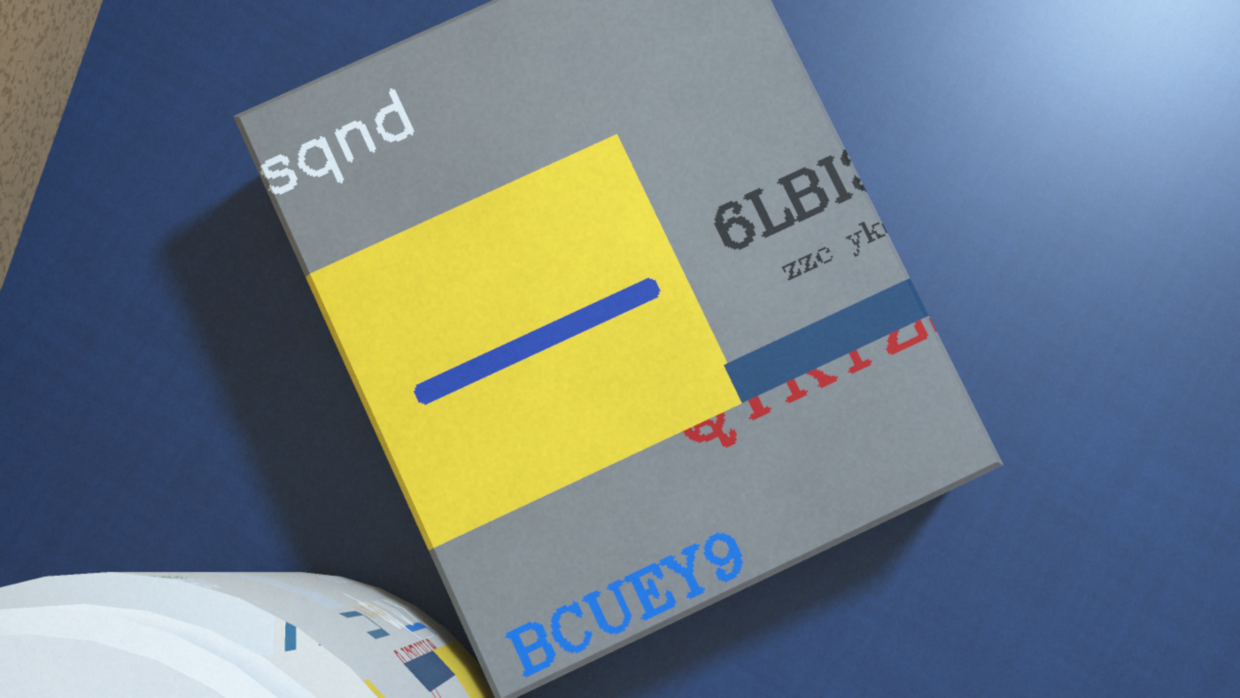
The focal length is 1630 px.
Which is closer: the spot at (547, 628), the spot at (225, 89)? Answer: spot at (547, 628)
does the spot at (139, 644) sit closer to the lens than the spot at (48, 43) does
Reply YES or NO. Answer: YES.
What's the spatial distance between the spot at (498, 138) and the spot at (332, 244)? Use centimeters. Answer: 2.7
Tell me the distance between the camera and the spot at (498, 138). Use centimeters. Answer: 22.1
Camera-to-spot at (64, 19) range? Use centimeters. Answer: 24.0
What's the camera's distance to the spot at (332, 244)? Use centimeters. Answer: 21.9
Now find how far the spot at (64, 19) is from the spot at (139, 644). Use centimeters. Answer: 14.3
